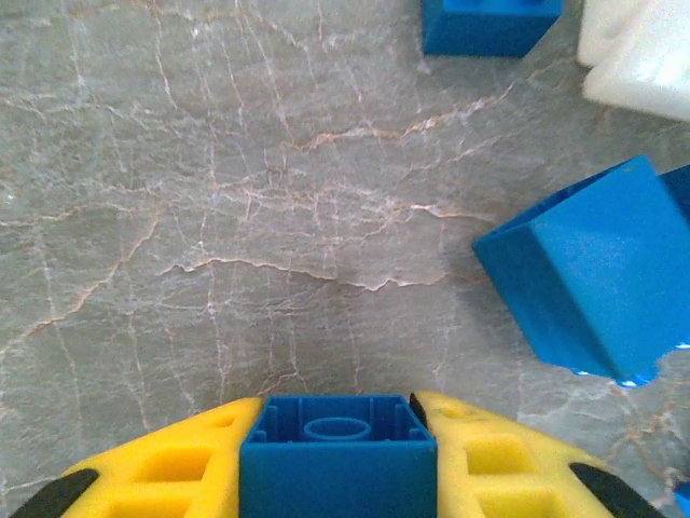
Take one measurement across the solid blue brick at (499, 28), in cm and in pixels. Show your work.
Actual size: about 3.3 cm
Edges: (423, 28), (548, 28)
Size in pixels = 548 - 423 = 125 px
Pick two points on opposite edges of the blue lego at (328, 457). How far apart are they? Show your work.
Actual size: about 3.1 cm
Edges: (240, 457), (436, 457)
Size in pixels = 436 - 240 = 196 px
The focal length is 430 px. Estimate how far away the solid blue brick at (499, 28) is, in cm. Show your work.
Depth = focal length * actual size / size in pixels = 430 * 3.3 / 125 = 11.4 cm
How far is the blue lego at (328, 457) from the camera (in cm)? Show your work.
Depth = focal length * actual size / size in pixels = 430 * 3.1 / 196 = 6.8 cm
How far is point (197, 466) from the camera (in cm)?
7.3
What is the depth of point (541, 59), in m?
0.127
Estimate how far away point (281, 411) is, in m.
0.089
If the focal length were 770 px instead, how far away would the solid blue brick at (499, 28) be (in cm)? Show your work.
Depth = focal length * actual size / size in pixels = 770 * 3.3 / 125 = 20.3 cm
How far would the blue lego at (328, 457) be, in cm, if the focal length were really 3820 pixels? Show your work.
Depth = focal length * actual size / size in pixels = 3820 * 3.1 / 196 = 60.4 cm
